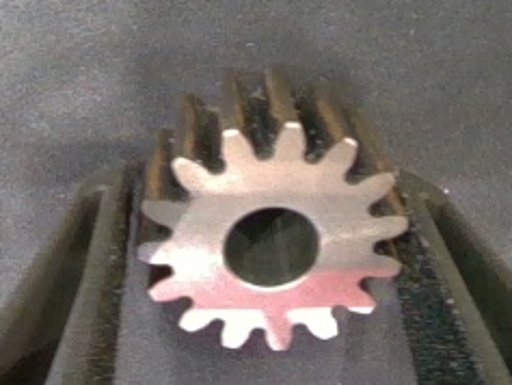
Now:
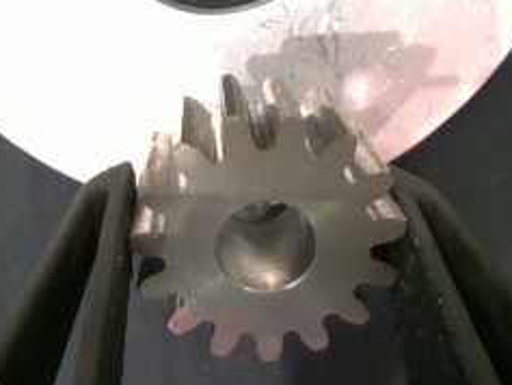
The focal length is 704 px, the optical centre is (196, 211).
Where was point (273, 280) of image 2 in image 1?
moved
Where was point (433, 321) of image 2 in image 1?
on the gripper
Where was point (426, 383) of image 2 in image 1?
on the gripper
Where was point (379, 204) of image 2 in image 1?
on the gripper
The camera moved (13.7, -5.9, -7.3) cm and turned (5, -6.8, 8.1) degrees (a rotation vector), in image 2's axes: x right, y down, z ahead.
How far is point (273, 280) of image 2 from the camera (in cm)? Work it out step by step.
Match in image 1: it moved, so can't triangulate
Depth by eye ≈ 11.2 cm
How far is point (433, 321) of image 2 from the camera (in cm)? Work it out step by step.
Match in image 1: it moves with the camera, so can't triangulate
Depth by eye ≈ 9.4 cm
